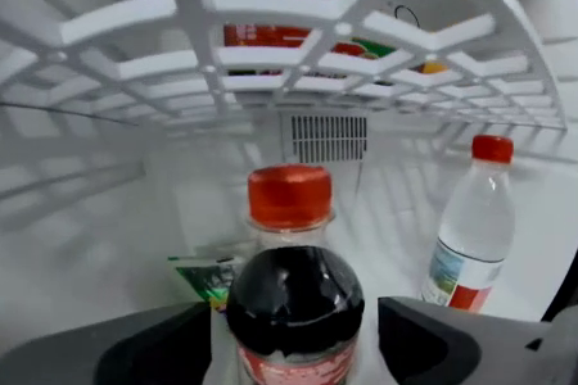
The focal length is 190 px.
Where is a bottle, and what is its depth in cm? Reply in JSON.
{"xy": [296, 299], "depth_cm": 8.7}
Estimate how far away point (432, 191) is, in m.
0.254
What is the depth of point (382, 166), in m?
0.225
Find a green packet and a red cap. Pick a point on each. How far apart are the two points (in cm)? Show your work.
Green packet: pixel (210, 276), depth ≈ 13.8 cm
Red cap: pixel (287, 194), depth ≈ 8.6 cm
Gap across the image ≈ 8.5 cm
Depth gap = 13.8 − 8.6 = 5.2 cm
Total distance = √(gap across the image² + depth gap²) = √(8.5² + 5.2²) = 10.0 cm
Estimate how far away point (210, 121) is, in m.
0.157
